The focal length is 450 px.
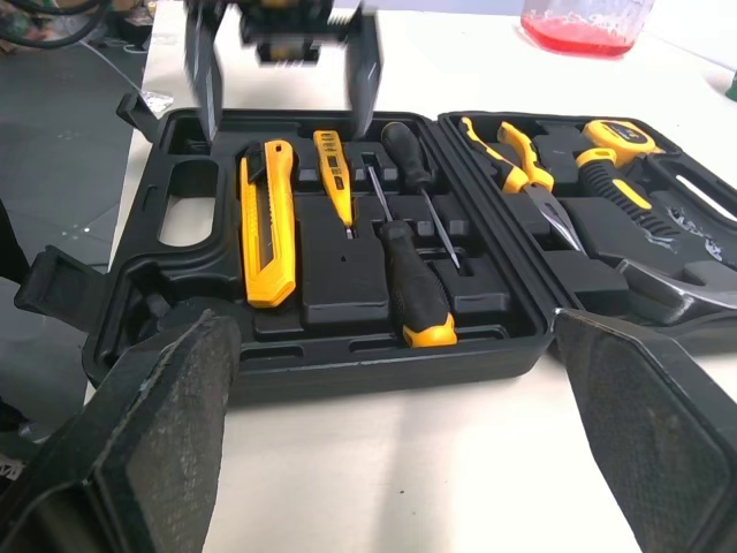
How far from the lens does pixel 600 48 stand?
2.150 ft

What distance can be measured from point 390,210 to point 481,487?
0.495 feet

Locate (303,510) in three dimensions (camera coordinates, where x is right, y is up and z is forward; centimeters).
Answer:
(-2.4, -8.8, 16.9)

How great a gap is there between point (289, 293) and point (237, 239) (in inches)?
1.77

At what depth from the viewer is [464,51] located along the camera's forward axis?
1.998ft

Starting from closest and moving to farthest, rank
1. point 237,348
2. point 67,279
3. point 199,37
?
1. point 237,348
2. point 67,279
3. point 199,37

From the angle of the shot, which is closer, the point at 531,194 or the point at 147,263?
the point at 147,263

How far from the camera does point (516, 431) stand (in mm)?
205

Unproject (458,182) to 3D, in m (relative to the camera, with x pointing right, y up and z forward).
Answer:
(0.057, 0.057, 0.288)

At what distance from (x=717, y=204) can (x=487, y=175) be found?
176 millimetres

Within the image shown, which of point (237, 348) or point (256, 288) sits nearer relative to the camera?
point (237, 348)

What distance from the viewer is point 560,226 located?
0.27 m

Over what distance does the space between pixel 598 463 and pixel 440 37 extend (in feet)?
2.22

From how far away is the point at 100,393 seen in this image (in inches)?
2.45

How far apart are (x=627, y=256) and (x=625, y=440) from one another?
20.8 centimetres

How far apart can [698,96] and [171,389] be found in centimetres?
73.0

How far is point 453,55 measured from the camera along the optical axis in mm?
591

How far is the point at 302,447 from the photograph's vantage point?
187 mm

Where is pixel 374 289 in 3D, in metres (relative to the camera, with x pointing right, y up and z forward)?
(0.003, -0.008, 0.214)

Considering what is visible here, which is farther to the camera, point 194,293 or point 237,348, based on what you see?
point 194,293

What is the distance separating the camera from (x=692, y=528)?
0.06 m

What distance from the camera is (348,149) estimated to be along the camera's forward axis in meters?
0.32

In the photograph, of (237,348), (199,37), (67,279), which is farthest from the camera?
(199,37)
